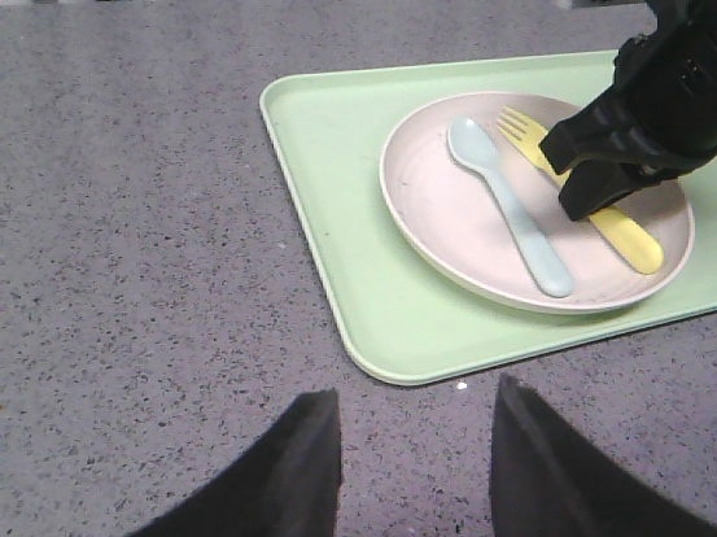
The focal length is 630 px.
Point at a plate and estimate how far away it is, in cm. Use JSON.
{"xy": [442, 206], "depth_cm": 40.7}
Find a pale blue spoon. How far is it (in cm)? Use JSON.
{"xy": [473, 149], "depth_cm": 43.4}
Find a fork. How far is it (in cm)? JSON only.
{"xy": [635, 245], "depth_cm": 37.9}
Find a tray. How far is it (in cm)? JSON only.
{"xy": [410, 324], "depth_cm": 34.7}
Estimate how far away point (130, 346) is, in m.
0.317
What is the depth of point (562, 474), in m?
0.083
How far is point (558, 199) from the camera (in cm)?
42.5
